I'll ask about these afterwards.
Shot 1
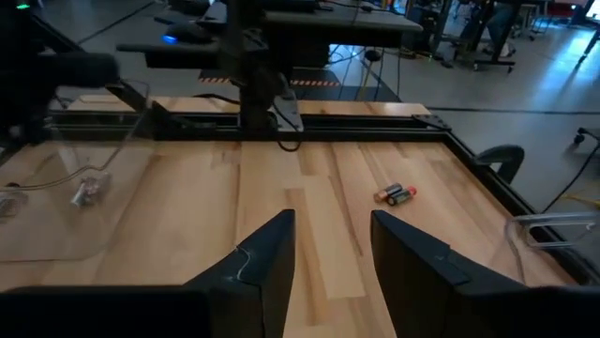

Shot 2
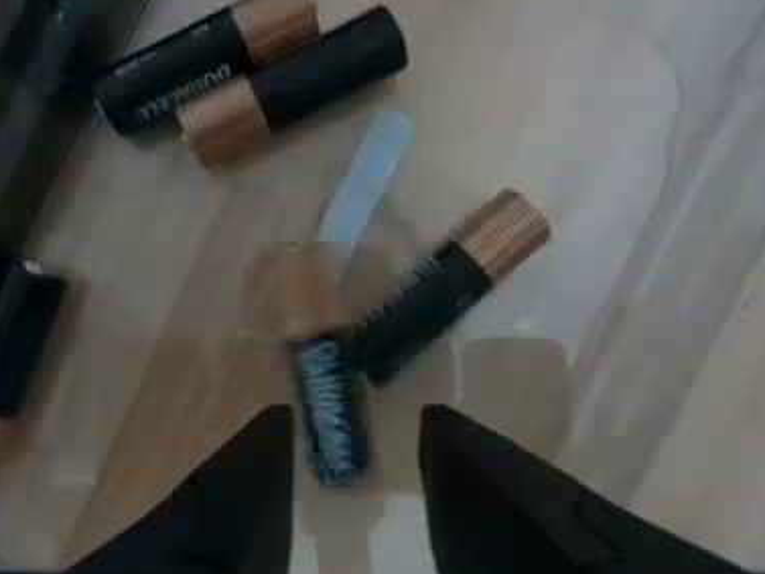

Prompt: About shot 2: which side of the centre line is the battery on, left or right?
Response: left

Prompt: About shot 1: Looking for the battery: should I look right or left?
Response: right

